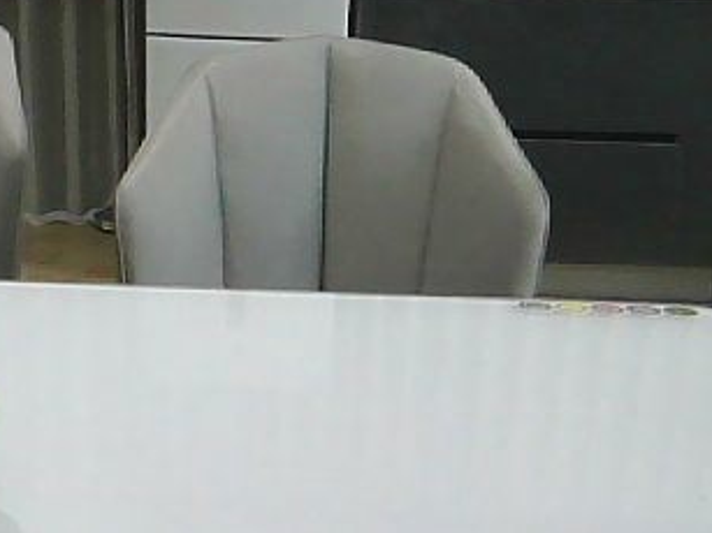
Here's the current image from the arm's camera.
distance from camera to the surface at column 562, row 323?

0.89 meters

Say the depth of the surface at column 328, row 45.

1.42 meters

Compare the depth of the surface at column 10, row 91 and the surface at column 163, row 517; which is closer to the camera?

The surface at column 163, row 517

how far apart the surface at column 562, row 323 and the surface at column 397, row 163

0.51 meters

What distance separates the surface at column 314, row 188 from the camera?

1.38 meters

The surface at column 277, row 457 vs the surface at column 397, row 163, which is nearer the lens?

The surface at column 277, row 457

